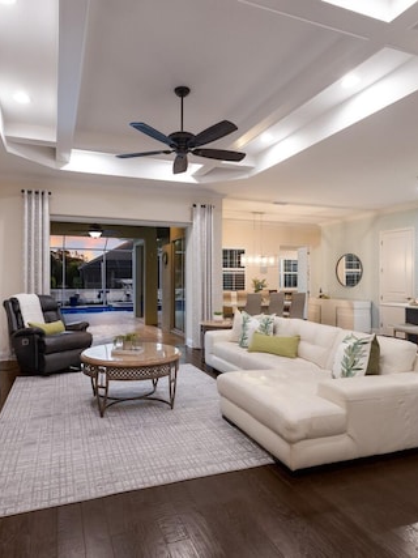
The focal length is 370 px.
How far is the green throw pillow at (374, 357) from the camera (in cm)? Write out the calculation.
Edge pixels: (376, 335), (370, 375)
True size ≈ 31.9 cm
Size in pixels = √((376 − 370)² + (375 − 335)²) = 40 px
Depth = focal length × true size / size in pixels = 370 × 31.9 / 40 = 295.1 cm
